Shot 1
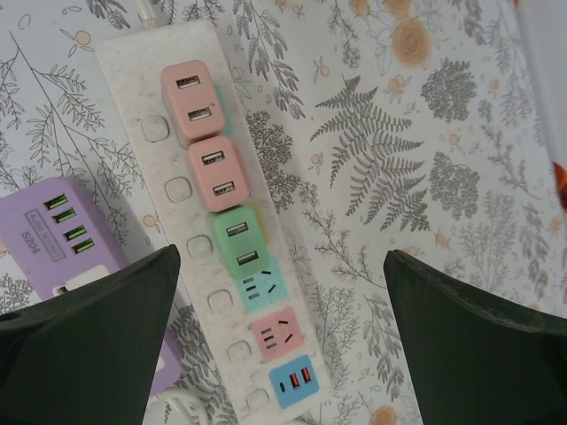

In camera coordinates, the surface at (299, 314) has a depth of 266 millimeters.
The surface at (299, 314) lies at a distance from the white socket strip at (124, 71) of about 208 millimeters.
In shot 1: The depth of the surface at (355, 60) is 297 millimeters.
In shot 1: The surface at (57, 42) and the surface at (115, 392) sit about 238 millimeters from each other.
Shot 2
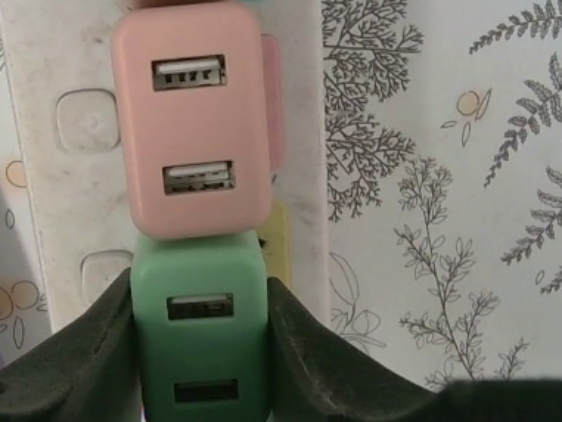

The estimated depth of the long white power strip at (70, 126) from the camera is 137 millimeters.
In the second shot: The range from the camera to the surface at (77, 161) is 140 millimeters.
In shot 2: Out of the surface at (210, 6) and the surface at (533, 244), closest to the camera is the surface at (210, 6).
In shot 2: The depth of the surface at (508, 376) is 221 millimeters.
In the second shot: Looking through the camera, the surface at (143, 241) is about 111 millimeters away.
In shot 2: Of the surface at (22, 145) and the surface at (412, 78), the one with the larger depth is the surface at (412, 78).
